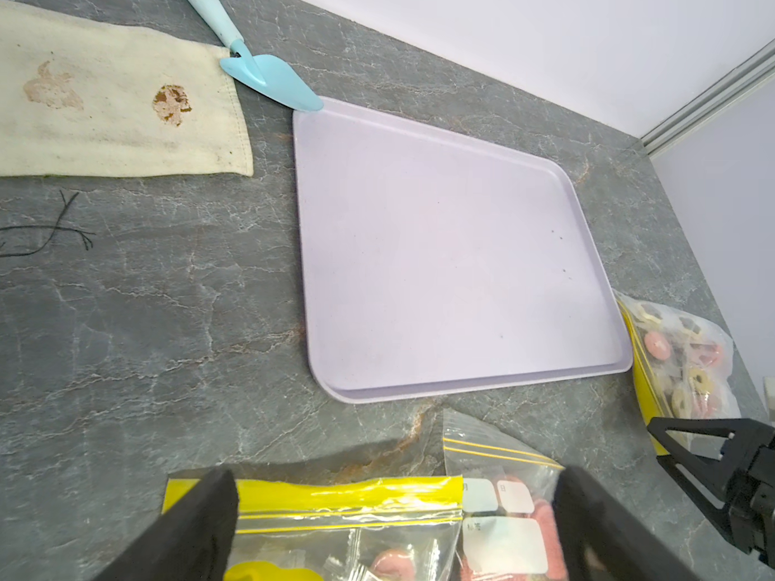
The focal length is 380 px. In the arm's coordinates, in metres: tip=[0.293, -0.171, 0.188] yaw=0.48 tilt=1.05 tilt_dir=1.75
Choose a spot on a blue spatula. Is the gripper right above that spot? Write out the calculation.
Blue spatula: pixel (265, 73)
Spot straight below the gripper: (263, 497)
Offset right in the image ≈ -0.049 m
Offset up in the image ≈ 0.326 m
Image right, in the arm's axes = (cos(yaw), sin(yaw)) = (cos(0.48), sin(0.48)) = (0.887, 0.462)
Image up, in the arm's axes = (-sin(yaw), cos(yaw)) = (-0.462, 0.887)
Move = offset right · image right + offset up · image up = -0.049 · (0.887, 0.462) + 0.326 · (-0.462, 0.887) = (-0.194, 0.267) m
New position = tip + move = (0.293, -0.171) + (-0.194, 0.267) = (0.099, 0.096) m
Distance to move = √((-0.194)² + 0.267²) = 0.330 m
Lined up (within 0.02 m)? 0.330 ≥ 0.02, so no
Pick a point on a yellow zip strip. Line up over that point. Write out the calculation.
Yellow zip strip: pixel (358, 525)
Spot straight below the gripper: (263, 497)
Offset right in the image ≈ 0.055 m
Offset up in the image ≈ -0.014 m
Image right, in the arm's axes = (cos(yaw), sin(yaw)) = (cos(0.48), sin(0.48)) = (0.887, 0.462)
Image up, in the arm's axes = (-sin(yaw), cos(yaw)) = (-0.462, 0.887)
Move = offset right · image right + offset up · image up = 0.055 · (0.887, 0.462) + (-0.014) · (-0.462, 0.887) = (0.055, 0.013) m
New position = tip + move = (0.293, -0.171) + (0.055, 0.013) = (0.348, -0.158) m
Distance to move = √(0.055² + 0.013²) = 0.057 m
Already lined up (within 0.02 m)? 0.057 ≥ 0.02, so no
